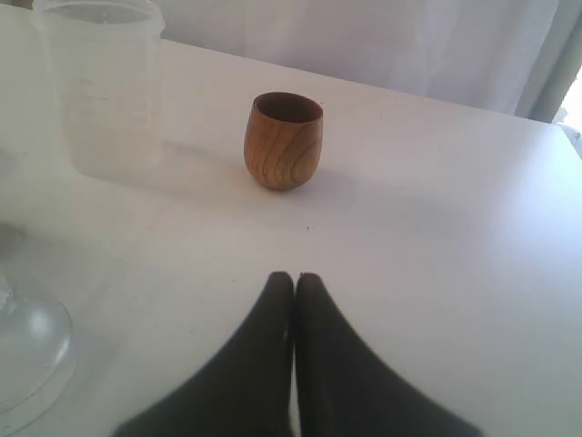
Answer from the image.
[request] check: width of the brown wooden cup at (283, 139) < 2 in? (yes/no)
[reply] No.
